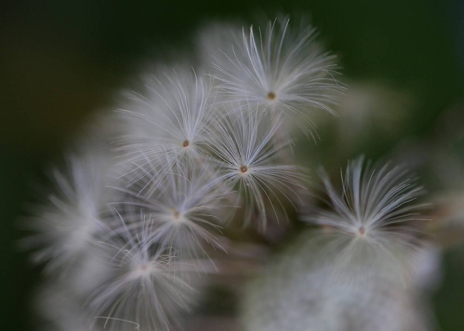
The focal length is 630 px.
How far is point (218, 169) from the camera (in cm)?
5.6
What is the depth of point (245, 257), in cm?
6.5
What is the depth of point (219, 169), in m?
0.06
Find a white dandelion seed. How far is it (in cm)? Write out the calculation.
Location: (278, 73)
Edge pixels: (216, 55), (341, 90)
Apparent size = √((341 - 216)² + (90 - 55)²) = 130 px
Actual size ≈ 1.2 cm
Distance = focal length × actual size / apparent size = 630 × 1.2 / 130 = 5.8 cm
